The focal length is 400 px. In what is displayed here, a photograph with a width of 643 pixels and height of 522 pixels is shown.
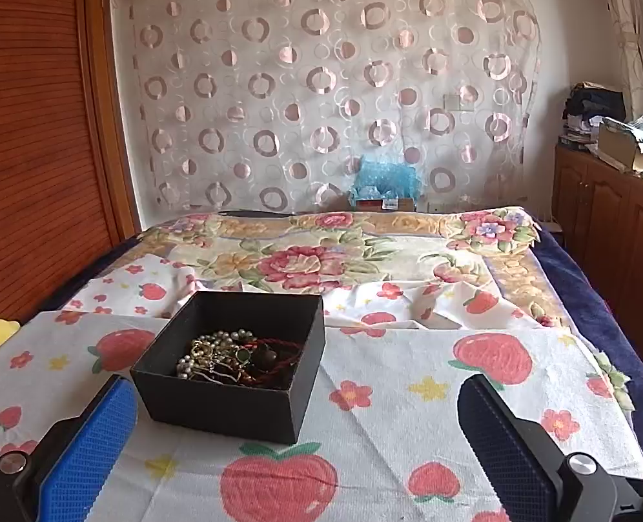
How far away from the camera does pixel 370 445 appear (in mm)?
265

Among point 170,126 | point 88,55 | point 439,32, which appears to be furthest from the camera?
point 170,126

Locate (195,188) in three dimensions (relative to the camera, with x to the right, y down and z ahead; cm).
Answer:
(-73.5, -42.9, 224.0)

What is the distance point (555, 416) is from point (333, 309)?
68.7 cm

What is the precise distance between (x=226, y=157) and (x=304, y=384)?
204.0cm

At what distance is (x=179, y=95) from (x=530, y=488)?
2348 mm

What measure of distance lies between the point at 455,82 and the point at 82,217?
5.959 feet

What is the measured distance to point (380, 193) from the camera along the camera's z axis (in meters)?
2.04

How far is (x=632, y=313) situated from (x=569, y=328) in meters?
0.79

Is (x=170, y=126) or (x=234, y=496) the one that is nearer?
(x=234, y=496)

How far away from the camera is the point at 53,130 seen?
3.256 feet

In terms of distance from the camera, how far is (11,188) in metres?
0.84

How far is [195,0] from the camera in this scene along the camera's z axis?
1780 millimetres

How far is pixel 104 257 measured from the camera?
120.0 cm

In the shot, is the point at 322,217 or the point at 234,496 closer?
the point at 234,496

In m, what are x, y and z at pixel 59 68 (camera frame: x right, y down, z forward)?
(-0.832, -0.634, 0.968)

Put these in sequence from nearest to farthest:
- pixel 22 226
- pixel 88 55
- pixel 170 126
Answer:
pixel 22 226, pixel 88 55, pixel 170 126

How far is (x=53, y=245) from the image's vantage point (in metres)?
1.03

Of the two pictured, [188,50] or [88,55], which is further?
[188,50]

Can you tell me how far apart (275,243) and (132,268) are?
488 millimetres

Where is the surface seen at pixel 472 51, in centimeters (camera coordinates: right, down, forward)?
(79.1, -107.2, 174.0)

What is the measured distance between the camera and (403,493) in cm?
22.5

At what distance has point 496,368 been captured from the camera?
326 mm
